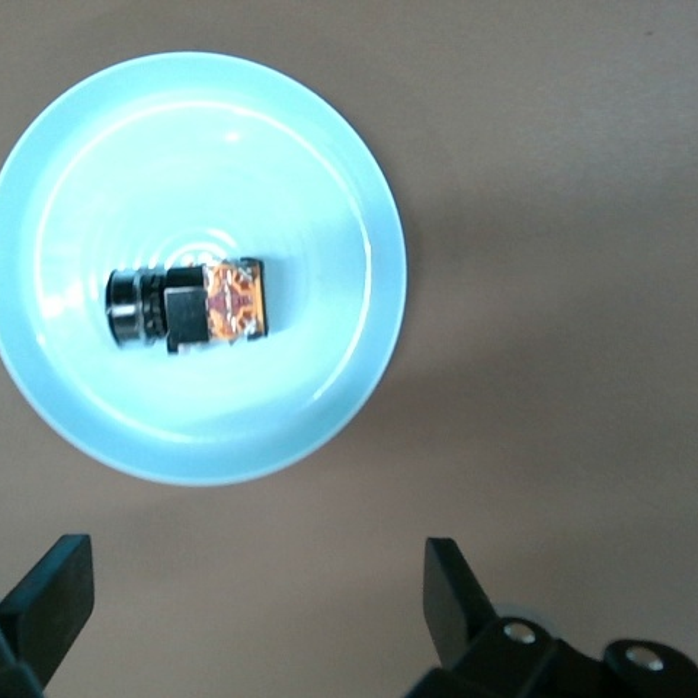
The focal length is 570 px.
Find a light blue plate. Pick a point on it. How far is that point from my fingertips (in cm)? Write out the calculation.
Where the fingertips would meet: pixel (258, 568), depth ≈ 16.4 cm
Light blue plate: pixel (175, 159), depth ≈ 25.0 cm
Forward = object depth - fingertip depth = 25.0 - 16.4 = 8.6 cm
Right of the fingertips ≈ -4.2 cm
Down from the fingertips ≈ -14.9 cm
Straight-line distance = √(forward² + right² + down²) = √(8.6² + (-4.2)² + (-14.9)²) = 17.7 cm
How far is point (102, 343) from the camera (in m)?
0.264
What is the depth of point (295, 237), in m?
0.254
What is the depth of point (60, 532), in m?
0.286
